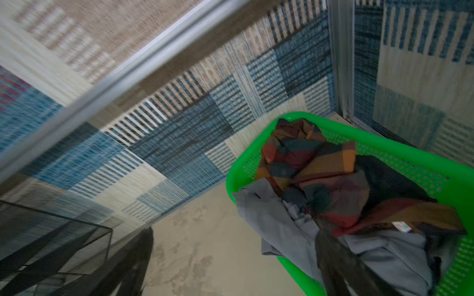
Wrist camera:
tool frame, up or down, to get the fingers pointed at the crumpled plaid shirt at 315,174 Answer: down
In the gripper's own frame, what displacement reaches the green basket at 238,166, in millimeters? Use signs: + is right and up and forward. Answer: +14, -141, +285
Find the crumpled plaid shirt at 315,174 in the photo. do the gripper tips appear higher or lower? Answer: lower
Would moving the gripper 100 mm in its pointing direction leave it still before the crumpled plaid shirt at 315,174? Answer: yes
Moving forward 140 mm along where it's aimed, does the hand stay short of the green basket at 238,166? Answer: yes
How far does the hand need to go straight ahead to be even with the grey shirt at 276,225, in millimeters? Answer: 127
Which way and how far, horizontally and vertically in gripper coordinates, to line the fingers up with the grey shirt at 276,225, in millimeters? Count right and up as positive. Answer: +71, -144
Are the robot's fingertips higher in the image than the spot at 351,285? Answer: yes
